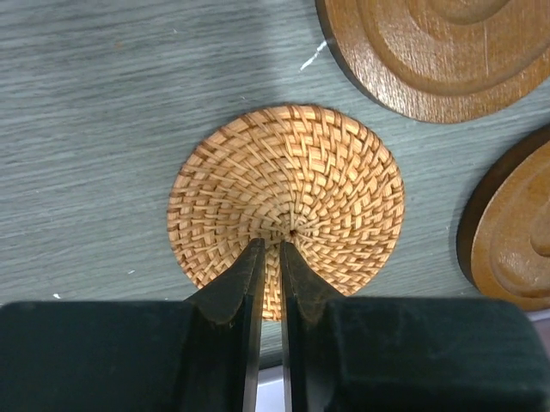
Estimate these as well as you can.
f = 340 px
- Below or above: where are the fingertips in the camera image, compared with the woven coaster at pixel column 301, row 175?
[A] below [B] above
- [A]
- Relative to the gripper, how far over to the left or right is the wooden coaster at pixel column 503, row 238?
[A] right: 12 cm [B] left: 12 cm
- [A]
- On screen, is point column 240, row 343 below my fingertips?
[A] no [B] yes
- [B]
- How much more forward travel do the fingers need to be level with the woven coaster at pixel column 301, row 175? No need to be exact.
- 2 cm
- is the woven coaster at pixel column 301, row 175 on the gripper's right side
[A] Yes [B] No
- [A]
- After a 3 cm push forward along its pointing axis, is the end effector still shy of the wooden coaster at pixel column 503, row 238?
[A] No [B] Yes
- [A]
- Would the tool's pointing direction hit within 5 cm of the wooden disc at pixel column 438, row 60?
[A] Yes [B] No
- [B]
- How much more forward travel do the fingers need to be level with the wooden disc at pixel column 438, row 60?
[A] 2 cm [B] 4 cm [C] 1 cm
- [B]
